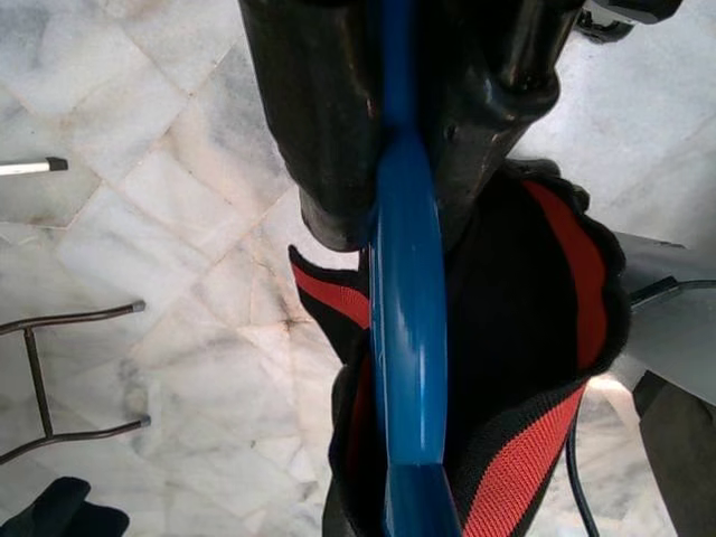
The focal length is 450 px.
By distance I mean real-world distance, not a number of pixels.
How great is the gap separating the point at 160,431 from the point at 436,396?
3.725 ft

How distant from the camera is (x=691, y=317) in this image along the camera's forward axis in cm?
23.7

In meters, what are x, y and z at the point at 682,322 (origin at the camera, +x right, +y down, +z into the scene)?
(0.173, 0.033, 0.241)

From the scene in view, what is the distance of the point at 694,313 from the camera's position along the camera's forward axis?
0.774 ft

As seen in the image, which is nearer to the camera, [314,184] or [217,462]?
[314,184]

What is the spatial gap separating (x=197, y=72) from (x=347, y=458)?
2.476 feet

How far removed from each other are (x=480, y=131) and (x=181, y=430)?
3.708 ft

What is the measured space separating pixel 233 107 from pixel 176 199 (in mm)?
203

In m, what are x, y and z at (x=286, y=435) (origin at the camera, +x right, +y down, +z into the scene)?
(-0.166, 0.402, 1.046)

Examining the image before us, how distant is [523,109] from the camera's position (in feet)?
0.189

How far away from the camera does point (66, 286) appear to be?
88.6 cm

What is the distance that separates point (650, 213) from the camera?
0.736m

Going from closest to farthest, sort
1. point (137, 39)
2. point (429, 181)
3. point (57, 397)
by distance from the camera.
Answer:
point (429, 181) → point (137, 39) → point (57, 397)

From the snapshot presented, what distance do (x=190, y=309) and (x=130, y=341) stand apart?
15.0 cm

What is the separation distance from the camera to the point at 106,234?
852 millimetres

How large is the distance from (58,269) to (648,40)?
3.451 feet

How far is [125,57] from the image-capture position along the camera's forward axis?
0.707 m

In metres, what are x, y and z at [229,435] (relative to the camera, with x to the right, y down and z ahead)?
(-0.298, 0.403, 1.047)

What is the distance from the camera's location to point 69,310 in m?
0.902

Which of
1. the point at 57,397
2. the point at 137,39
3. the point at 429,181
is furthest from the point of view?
the point at 57,397

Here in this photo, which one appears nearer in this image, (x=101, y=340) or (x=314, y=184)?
(x=314, y=184)

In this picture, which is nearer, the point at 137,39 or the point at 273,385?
the point at 137,39

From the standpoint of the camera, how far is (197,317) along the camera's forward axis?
926mm
